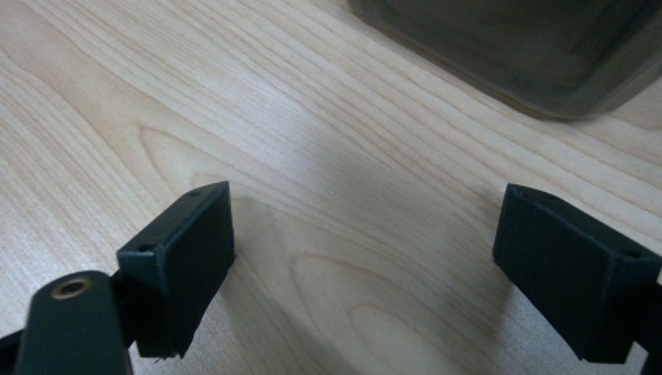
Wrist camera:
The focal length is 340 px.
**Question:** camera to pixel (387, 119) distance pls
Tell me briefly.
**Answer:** About 0.125 meters from the camera.

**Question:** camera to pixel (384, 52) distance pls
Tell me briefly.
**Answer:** About 0.141 meters from the camera.

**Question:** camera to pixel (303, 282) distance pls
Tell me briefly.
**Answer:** About 0.098 meters from the camera.

